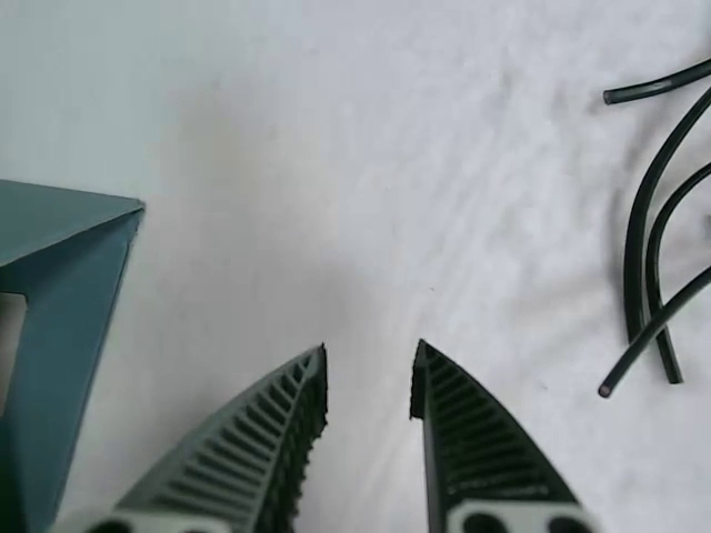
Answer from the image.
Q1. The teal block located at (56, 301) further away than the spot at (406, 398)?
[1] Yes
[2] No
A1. [1]

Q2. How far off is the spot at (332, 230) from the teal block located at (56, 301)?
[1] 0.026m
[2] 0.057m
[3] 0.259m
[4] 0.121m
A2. [4]

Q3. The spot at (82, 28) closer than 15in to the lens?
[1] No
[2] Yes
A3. [2]

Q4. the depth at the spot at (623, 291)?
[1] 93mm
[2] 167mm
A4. [2]

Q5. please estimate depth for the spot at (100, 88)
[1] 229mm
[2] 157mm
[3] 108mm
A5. [1]

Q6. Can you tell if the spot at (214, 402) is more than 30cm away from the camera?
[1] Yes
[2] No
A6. [2]

